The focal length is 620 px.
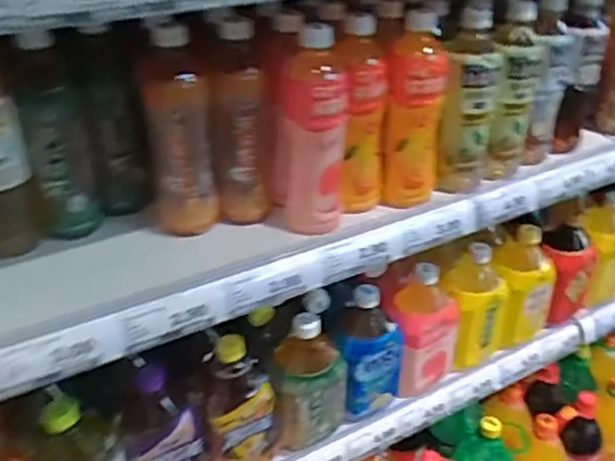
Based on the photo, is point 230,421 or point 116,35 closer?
point 116,35

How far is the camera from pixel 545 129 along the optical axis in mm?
782

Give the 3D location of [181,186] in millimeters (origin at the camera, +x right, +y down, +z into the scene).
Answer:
(-128, -45, 632)

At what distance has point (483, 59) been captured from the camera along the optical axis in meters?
0.650

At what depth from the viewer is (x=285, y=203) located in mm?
680

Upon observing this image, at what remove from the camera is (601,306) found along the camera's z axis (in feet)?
3.444

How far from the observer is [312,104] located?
1.910ft

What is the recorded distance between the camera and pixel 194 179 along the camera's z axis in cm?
64.6

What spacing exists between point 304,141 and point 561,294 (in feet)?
1.871

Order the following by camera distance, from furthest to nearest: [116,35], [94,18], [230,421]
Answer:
[230,421]
[116,35]
[94,18]

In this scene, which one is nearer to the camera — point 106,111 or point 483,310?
point 106,111

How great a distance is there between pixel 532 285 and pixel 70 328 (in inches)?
25.74

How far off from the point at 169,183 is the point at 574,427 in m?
0.849

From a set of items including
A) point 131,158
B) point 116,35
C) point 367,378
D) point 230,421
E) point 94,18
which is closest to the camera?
point 94,18

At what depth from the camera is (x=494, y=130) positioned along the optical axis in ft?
2.361

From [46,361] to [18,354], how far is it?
0.93 inches

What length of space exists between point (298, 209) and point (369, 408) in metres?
0.348

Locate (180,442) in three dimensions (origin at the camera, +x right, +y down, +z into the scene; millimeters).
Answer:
(-143, 238, 699)

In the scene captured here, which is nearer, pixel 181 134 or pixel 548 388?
pixel 181 134

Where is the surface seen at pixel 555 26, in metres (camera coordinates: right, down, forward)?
(0.283, -0.234, 0.713)

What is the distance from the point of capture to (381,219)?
713 millimetres

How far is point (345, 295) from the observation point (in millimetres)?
819

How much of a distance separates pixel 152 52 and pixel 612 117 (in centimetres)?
63.7
